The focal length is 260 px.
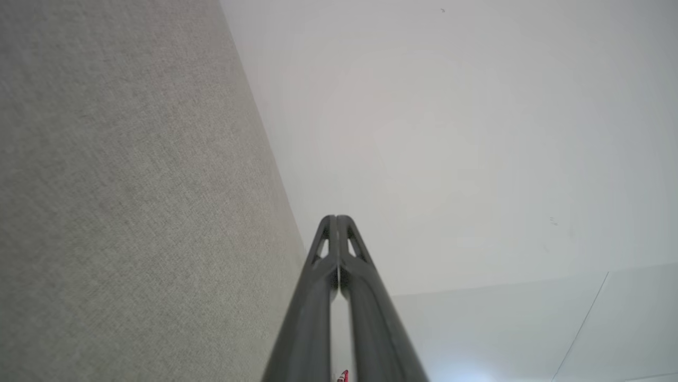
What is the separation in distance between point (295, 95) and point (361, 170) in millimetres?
209

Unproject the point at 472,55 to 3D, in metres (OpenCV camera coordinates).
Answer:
(0.232, -0.256, 0.450)

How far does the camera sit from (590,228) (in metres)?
0.572

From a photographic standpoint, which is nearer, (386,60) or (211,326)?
(211,326)

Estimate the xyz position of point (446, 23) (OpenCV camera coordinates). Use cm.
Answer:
(18.2, -30.2, 43.4)

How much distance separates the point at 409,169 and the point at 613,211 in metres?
0.459

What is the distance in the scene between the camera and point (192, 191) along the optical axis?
206mm

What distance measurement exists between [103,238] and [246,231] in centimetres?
14.4

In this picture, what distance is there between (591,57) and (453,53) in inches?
8.74

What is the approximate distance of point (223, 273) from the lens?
0.752ft

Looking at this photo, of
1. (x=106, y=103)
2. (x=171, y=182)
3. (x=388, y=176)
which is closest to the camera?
(x=106, y=103)

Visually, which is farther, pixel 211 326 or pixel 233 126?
pixel 233 126

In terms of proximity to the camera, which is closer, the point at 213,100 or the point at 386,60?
the point at 213,100

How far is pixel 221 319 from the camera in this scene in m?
0.217

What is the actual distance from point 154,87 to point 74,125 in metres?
0.070

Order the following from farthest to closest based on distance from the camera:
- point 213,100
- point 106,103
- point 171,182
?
point 213,100
point 171,182
point 106,103

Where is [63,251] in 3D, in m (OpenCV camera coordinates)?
(-0.134, 0.025, 0.118)

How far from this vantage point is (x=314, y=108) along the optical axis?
53.5 cm

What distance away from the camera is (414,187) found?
1.942 ft

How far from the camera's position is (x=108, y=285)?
13.6cm

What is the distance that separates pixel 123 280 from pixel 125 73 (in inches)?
5.16

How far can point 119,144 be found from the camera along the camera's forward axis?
0.500ft

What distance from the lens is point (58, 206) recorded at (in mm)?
118
